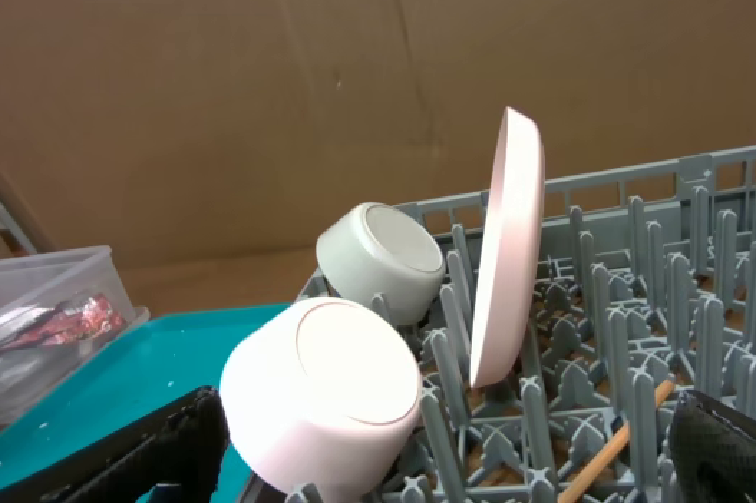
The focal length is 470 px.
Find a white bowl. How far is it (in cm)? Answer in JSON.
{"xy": [324, 396], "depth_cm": 23.3}
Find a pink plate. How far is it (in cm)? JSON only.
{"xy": [508, 245], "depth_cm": 23.2}
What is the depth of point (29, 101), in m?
0.709
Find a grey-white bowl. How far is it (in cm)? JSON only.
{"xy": [380, 260], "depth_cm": 36.7}
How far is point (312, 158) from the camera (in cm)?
65.2
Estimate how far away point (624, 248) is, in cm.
46.2
